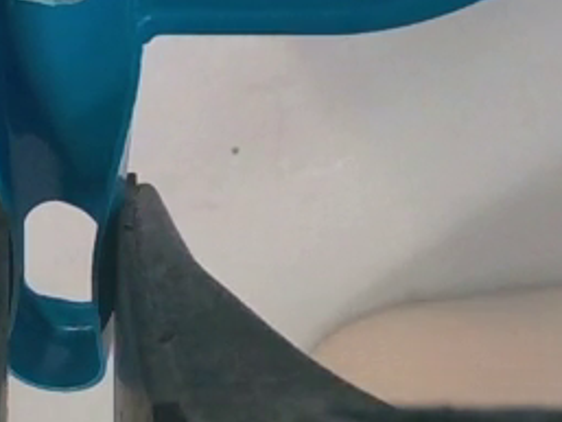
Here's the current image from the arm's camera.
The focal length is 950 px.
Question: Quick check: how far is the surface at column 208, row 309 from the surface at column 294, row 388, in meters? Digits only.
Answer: 0.020

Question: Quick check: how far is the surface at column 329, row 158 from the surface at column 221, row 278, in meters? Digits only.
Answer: 0.048

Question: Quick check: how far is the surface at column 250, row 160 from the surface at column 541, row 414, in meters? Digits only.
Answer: 0.223

